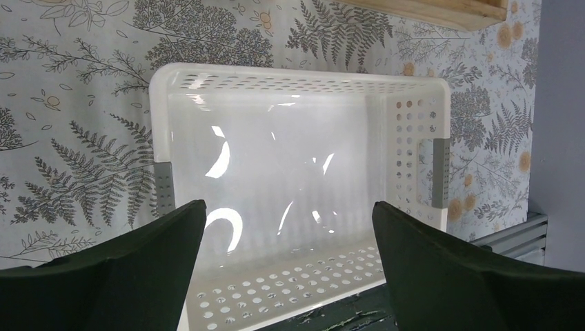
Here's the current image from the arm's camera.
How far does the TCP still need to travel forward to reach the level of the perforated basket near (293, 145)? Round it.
15 centimeters forward.
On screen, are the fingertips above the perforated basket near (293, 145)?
No.
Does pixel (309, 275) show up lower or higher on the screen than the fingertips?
Lower.
